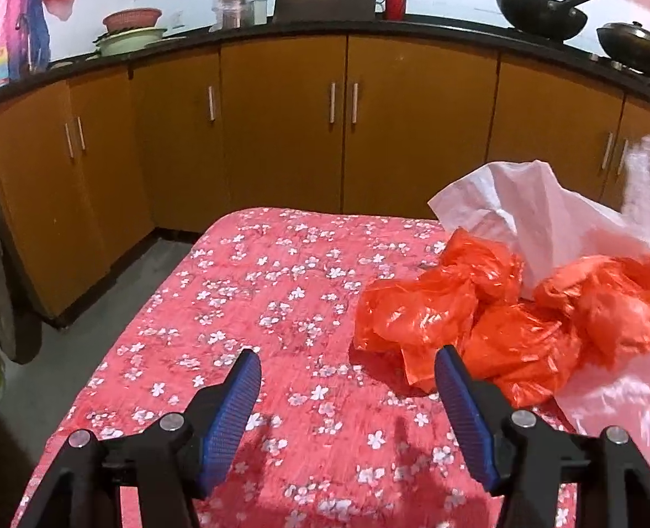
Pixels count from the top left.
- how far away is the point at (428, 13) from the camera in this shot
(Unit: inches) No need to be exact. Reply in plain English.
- Looking through the camera, the point at (428, 13) is about 40 in away.
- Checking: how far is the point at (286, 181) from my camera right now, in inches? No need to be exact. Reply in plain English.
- From the viewpoint of this photo, the point at (286, 181) is 38 in away.
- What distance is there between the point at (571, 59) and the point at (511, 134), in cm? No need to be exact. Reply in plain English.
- Taking depth into account, the point at (571, 59) and the point at (511, 134) are 27 cm apart.
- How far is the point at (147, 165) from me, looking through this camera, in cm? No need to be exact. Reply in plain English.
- The point at (147, 165) lies at roughly 109 cm from the camera.
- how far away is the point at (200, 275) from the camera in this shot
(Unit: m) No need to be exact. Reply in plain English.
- The depth of the point at (200, 275) is 0.27 m.
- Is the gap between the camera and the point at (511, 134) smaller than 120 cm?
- yes
